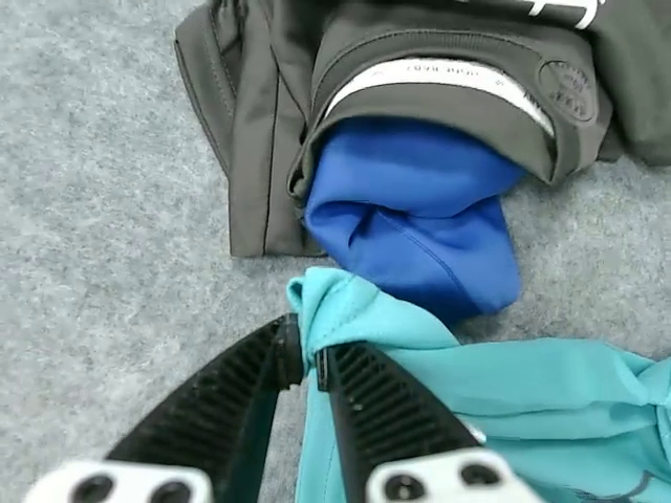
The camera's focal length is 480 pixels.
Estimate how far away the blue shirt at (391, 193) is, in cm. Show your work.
Real size ~ 9.5 cm
Endpoints: (320, 154), (515, 261)
Size in the image = sqrt((515 - 320)**2 + (261 - 154)**2) = 222 px
Depth = focal length * real size / size in the image = 480 * 9.5 / 222 = 20.5 cm
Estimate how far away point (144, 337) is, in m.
0.198
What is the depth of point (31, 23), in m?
0.215
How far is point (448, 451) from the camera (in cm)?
8.3
